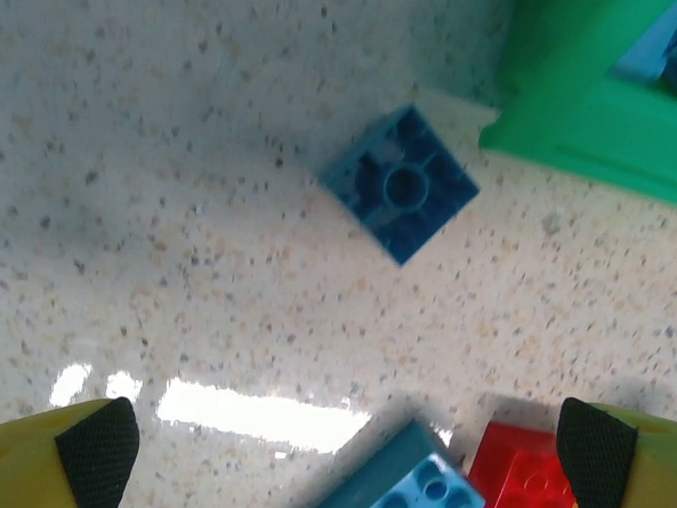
nearer item, the surface at column 324, row 21 vs the green tray located at column 570, row 125: The green tray located at column 570, row 125
the upturned blue lego located at column 399, row 185 distance to camera: 12.8 centimeters
the surface at column 53, row 244/the surface at column 298, row 388 closer to camera: The surface at column 53, row 244
shallower of the surface at column 70, row 357 and the surface at column 505, row 335: The surface at column 70, row 357
the surface at column 16, row 194 depth estimate: 12.6 centimeters
range to the surface at column 288, row 481: 15.8 centimeters
